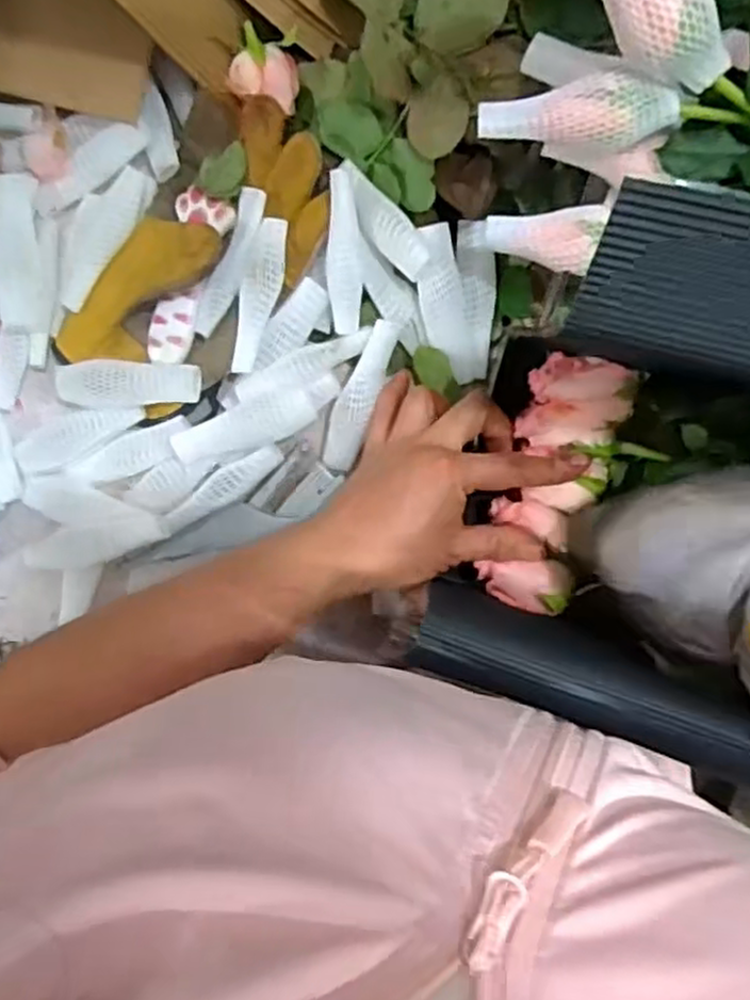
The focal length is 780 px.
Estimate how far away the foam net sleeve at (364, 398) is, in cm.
46.7
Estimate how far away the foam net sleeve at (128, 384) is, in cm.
48.0
